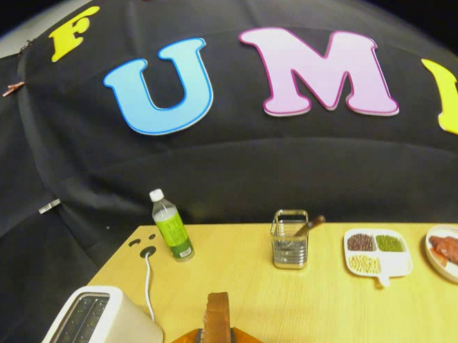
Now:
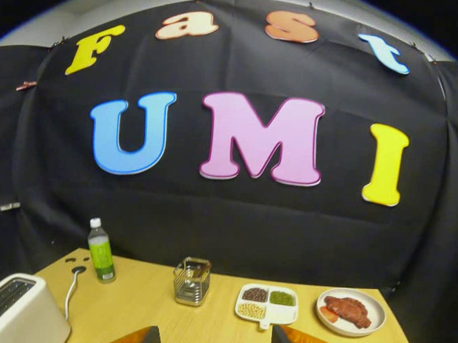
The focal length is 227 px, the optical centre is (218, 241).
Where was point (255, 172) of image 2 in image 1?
[330, 104]
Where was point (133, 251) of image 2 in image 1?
[205, 214]
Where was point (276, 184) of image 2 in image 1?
[355, 115]
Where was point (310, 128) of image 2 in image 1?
[371, 59]
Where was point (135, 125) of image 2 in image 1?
[166, 79]
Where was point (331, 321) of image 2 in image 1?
[443, 267]
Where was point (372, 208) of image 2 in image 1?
[450, 138]
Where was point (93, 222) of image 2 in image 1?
[154, 195]
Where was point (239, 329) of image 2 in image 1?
[357, 290]
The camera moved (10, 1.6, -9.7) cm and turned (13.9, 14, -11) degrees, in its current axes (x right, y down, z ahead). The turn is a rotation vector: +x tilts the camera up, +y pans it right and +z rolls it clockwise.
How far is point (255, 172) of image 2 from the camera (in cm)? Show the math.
Same point in image 1: (330, 104)
Lens distortion: too large to triangulate
Depth by eye ≈ 63.8 cm
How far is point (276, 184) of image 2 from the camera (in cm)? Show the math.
Same point in image 1: (355, 115)
Lens distortion: too large to triangulate
Depth by eye ≈ 64.4 cm
